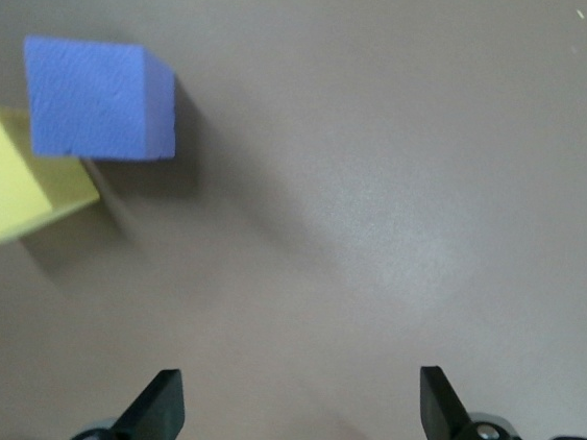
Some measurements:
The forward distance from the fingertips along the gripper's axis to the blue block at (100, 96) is 6 cm.
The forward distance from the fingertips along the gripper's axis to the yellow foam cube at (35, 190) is 6 cm.
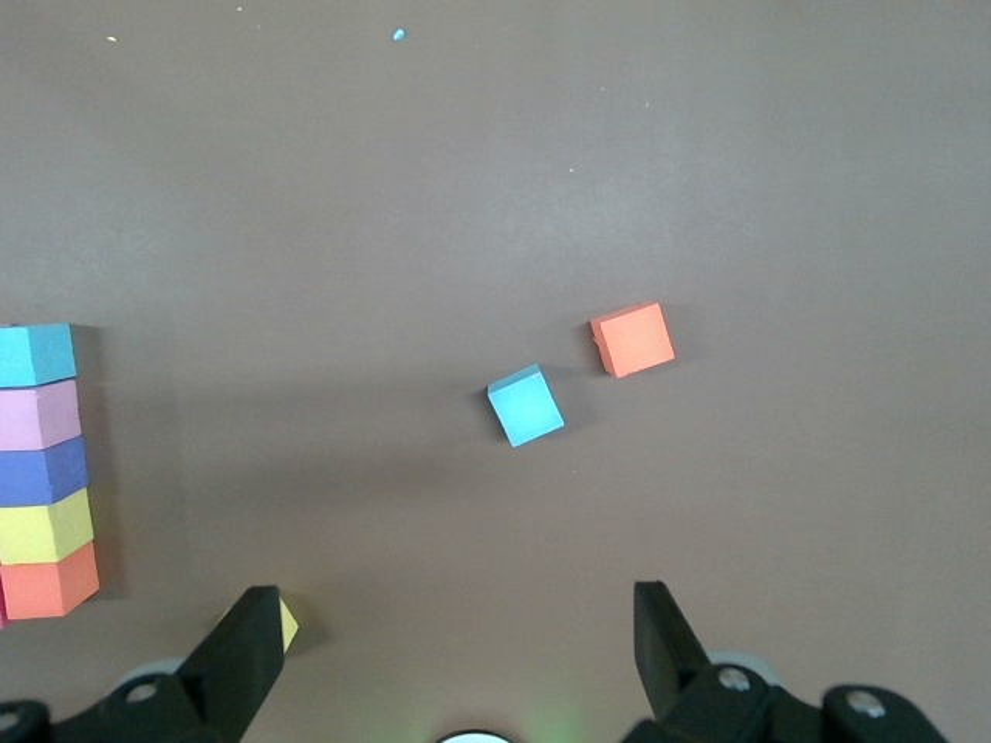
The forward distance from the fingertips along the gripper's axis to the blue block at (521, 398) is 44 cm.
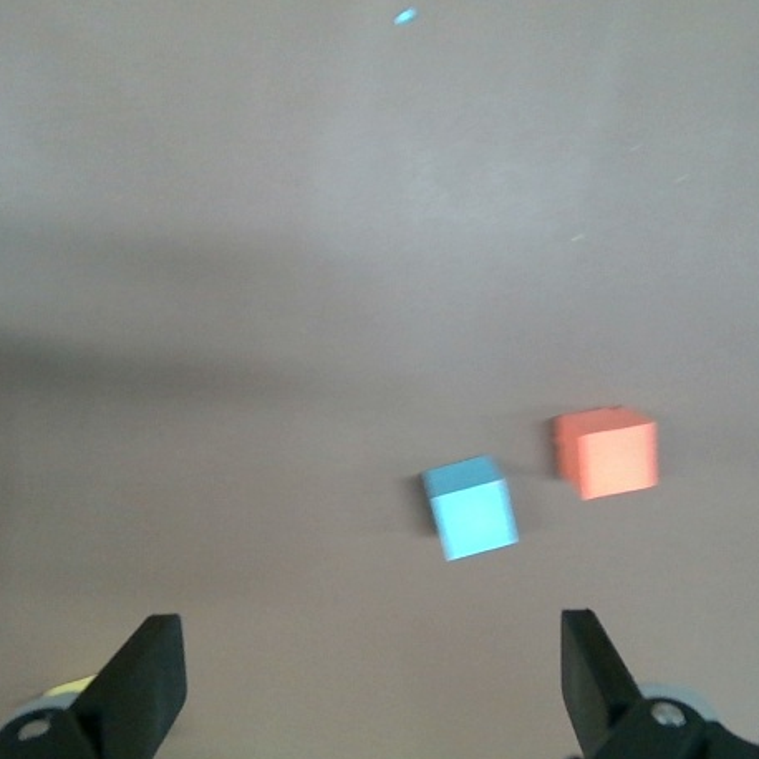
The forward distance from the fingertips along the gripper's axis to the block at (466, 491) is 36 cm.
